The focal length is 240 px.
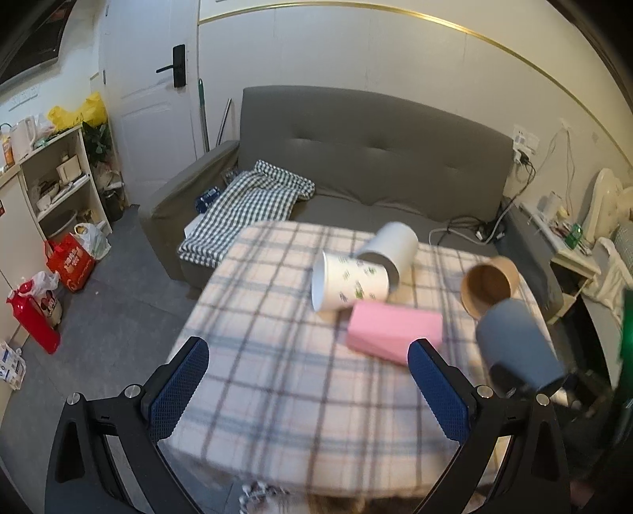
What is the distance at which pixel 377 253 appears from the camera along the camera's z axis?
287mm

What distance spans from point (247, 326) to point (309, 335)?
0.247ft

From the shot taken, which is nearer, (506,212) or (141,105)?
(506,212)

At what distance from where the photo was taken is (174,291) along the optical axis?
95.4cm

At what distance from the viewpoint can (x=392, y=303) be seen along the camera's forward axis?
0.317m

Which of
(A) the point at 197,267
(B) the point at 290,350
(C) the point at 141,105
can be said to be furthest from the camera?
(C) the point at 141,105

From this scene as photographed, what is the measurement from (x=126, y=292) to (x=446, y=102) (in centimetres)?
165.5

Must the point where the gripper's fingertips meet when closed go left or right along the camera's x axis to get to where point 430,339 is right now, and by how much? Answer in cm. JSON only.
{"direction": "right", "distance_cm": 11.9}

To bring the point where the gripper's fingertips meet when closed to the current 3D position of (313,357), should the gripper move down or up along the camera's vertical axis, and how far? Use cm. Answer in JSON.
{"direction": "down", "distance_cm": 6.0}

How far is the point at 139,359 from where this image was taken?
71.6 cm

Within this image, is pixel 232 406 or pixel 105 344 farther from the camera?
pixel 105 344

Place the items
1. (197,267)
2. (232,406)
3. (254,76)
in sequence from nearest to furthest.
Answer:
(232,406) < (197,267) < (254,76)

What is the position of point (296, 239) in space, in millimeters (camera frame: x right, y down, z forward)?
(-19, -54, 407)

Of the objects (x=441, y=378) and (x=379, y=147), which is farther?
(x=379, y=147)

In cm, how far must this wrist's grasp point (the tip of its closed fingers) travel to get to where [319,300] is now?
15.9

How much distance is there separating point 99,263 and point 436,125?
1.840 meters

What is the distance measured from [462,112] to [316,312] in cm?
101.6

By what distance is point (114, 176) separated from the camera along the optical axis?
52.69 inches

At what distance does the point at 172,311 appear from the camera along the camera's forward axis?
0.882 metres

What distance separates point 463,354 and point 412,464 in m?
0.157

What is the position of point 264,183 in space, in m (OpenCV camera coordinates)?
(-0.164, -0.330, 0.868)

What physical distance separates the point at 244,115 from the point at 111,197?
1.265 metres

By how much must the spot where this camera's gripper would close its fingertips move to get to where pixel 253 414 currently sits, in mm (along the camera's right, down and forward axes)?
(-52, 105, 72)

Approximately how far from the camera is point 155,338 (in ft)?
2.583

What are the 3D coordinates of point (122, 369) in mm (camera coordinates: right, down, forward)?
(-705, 374, 672)

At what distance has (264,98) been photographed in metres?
0.795

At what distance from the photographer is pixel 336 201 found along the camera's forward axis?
918mm
